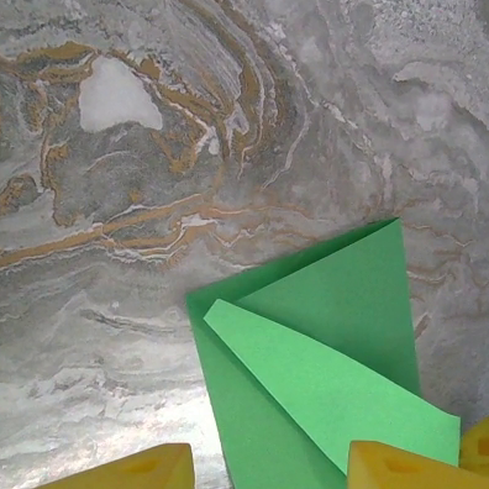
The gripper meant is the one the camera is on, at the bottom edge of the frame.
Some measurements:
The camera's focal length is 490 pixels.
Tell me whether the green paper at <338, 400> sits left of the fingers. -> no
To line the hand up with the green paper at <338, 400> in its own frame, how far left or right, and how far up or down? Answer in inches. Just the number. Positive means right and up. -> [1.0, -1.5]
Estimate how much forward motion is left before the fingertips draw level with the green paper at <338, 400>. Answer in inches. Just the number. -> 2.7
